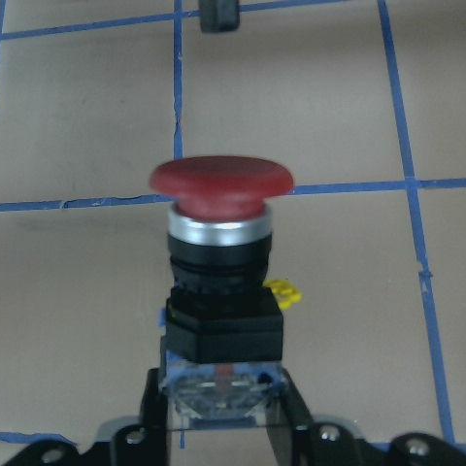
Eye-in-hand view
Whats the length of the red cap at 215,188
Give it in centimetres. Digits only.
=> 3.8
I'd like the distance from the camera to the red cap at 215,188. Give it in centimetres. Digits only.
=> 12.1
